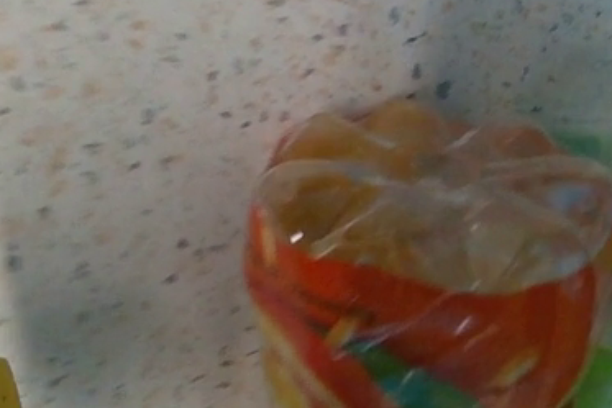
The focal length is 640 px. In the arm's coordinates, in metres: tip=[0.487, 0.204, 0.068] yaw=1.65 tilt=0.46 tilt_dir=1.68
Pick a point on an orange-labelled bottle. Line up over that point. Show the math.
Orange-labelled bottle: pixel (429, 308)
Spot straight below the gripper: (330, 382)
Gap right in the picture ≈ 0.011 m
Gap up in the picture ≈ 0.014 m
Picture right, in the arm's axes = (cos(yaw), sin(yaw)) = (cos(1.65), sin(1.65)) = (-0.079, 0.997)
Picture up, in the arm's axes = (-sin(yaw), cos(yaw)) = (-0.997, -0.079)
Move = gap right × picture right + gap up × picture up = 0.011 × (-0.079, 0.997) + 0.014 × (-0.997, -0.079) = (-0.015, 0.010) m
Goal = tip + move = (0.487, 0.204) + (-0.015, 0.010) = (0.472, 0.214) m
Length of the move = √((-0.015)² + 0.010²) = 0.018 m
Lined up before moving (within 0.02 m)? 0.018 < 0.02, so yes
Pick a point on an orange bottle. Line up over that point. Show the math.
Orange bottle: pixel (429, 374)
Spot straight below the gripper: (330, 382)
Gap right in the picture ≈ 0.011 m
Gap up in the picture ≈ 0.004 m
Picture right, in the arm's axes = (cos(yaw), sin(yaw)) = (cos(1.65), sin(1.65)) = (-0.079, 0.997)
Picture up, in the arm's axes = (-sin(yaw), cos(yaw)) = (-0.997, -0.079)
Move = gap right × picture right + gap up × picture up = 0.011 × (-0.079, 0.997) + 0.004 × (-0.997, -0.079) = (-0.005, 0.011) m
Goal = tip + move = (0.487, 0.204) + (-0.005, 0.011) = (0.482, 0.215) m
Length of the move = √((-0.005)² + 0.011²) = 0.012 m
Lined up before moving (within 0.02 m)? 0.012 < 0.02, so yes
